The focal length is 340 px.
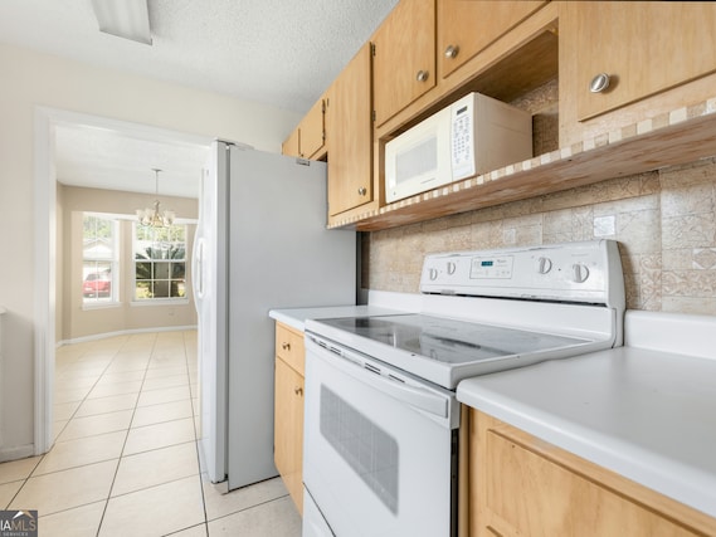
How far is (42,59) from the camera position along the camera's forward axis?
2135mm

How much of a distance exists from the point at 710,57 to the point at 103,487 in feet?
8.67

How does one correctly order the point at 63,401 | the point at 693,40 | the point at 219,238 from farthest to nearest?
the point at 63,401 → the point at 219,238 → the point at 693,40

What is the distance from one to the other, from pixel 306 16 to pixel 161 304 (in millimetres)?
5629

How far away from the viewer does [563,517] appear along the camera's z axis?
0.49m

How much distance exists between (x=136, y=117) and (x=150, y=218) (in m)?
2.49

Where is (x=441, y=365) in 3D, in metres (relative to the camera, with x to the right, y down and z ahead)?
(0.16, 0.19, 0.67)

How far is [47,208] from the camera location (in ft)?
6.97

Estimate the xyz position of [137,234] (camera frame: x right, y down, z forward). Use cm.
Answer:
(-379, -59, 585)

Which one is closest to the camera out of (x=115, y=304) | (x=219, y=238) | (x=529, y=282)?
(x=529, y=282)

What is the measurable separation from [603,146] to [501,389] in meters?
0.55

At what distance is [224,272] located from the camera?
5.61 ft

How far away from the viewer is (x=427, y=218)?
163cm

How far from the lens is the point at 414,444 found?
727 millimetres

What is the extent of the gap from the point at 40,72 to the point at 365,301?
98.0 inches

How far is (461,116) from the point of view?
1.04m

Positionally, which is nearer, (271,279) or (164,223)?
(271,279)

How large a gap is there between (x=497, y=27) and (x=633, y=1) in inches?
18.5

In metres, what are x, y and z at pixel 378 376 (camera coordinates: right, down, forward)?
(0.05, 0.27, 0.83)

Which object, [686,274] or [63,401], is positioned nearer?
[686,274]

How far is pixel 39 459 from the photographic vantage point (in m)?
2.00

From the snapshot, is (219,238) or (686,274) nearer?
(686,274)

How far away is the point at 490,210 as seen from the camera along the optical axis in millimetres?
1347
